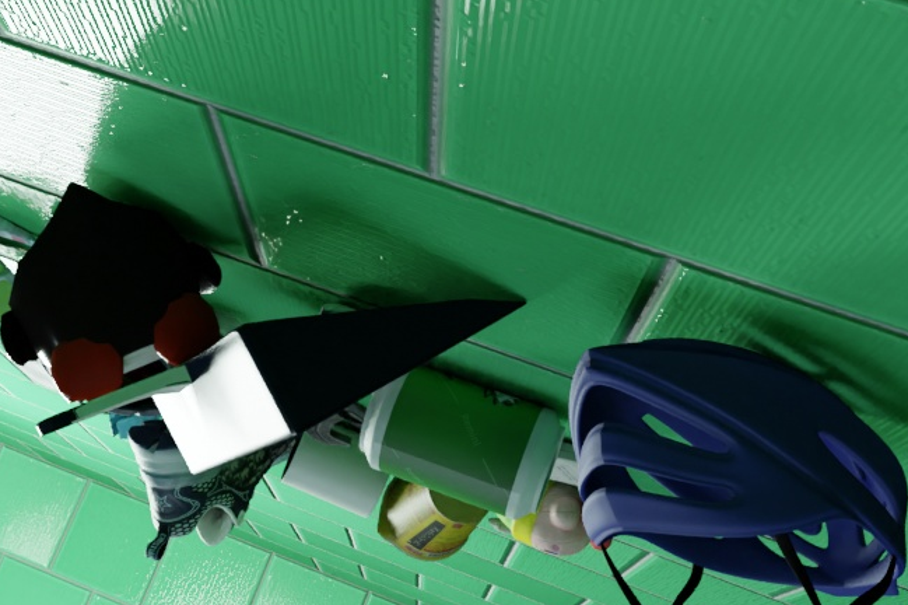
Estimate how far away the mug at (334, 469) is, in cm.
134.2
